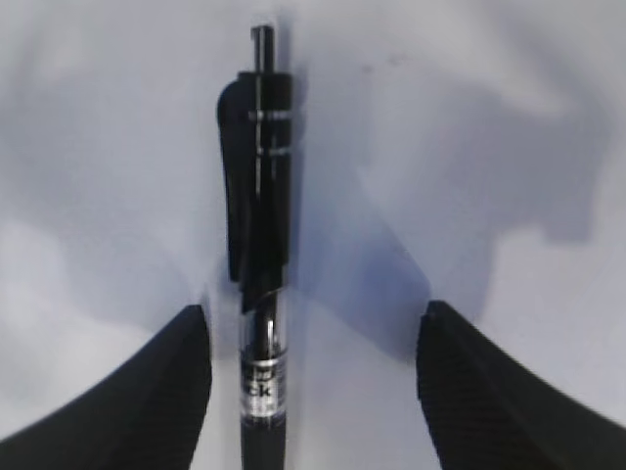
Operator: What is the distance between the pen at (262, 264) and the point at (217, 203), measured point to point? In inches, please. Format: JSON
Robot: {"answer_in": 0.8}
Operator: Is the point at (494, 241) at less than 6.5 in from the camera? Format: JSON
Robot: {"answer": true}
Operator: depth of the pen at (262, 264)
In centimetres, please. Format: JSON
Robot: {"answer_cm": 10.9}
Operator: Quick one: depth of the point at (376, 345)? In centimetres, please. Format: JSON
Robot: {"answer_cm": 12.4}
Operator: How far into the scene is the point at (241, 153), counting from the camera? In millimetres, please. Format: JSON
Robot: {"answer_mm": 102}
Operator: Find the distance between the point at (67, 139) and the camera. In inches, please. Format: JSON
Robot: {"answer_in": 4.4}
